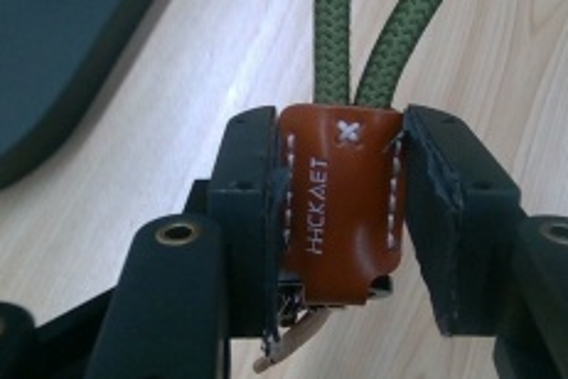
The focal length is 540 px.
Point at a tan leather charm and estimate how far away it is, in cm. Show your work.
Location: (340, 141)
Endpoints: (340, 107), (347, 304)
Span in the image = √((347 - 340)² + (304 - 107)²) = 197 px
Actual span ≈ 3.5 cm
Distance from the camera = focal length × actual span / span in the image = 540 × 3.5 / 197 = 9.6 cm
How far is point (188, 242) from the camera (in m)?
0.072
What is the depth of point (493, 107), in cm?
26.2
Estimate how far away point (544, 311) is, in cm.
6.5
